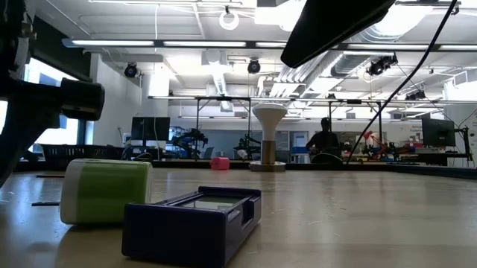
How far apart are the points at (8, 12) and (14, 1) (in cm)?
0.9
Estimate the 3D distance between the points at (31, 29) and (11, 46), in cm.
2.7
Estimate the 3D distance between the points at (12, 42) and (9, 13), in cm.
4.4
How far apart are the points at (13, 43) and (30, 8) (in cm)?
3.9
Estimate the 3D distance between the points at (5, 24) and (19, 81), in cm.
6.5
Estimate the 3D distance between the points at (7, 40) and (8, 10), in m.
0.029
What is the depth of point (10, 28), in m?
0.154
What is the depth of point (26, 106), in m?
0.182
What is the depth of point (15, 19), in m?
0.153
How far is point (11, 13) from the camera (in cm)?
15.2
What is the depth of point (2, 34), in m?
0.157
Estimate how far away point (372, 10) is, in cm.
13.9
